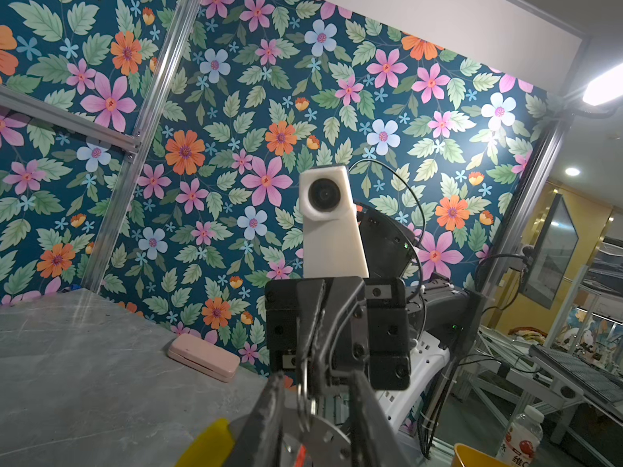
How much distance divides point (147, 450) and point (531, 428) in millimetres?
908

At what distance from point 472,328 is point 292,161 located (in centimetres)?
55.6

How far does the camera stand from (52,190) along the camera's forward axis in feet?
2.025

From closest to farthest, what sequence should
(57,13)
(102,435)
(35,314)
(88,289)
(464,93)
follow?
(102,435) → (57,13) → (35,314) → (464,93) → (88,289)

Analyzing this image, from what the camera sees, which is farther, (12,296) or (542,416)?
(542,416)

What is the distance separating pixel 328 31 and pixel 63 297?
3.047 ft

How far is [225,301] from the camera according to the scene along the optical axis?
30.94 inches

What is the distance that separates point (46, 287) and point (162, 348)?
1.094 ft

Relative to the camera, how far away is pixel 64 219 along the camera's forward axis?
0.670 metres

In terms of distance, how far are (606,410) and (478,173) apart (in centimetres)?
50.4

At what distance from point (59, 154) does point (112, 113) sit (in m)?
0.149

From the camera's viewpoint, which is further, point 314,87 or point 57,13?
point 314,87

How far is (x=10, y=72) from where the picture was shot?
18.66 inches

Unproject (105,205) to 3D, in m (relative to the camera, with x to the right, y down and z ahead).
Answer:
(-0.575, -0.073, 0.765)

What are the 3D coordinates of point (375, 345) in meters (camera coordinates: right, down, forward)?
(0.045, 0.073, 0.184)

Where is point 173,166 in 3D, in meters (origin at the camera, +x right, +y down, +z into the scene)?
(-0.394, -0.180, 0.782)

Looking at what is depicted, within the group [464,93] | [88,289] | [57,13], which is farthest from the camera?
[88,289]

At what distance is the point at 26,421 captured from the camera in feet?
1.305

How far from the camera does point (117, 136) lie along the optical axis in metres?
0.687

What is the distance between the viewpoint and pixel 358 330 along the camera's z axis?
168mm

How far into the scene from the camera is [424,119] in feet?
2.298

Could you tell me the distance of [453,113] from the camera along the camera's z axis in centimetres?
69.4
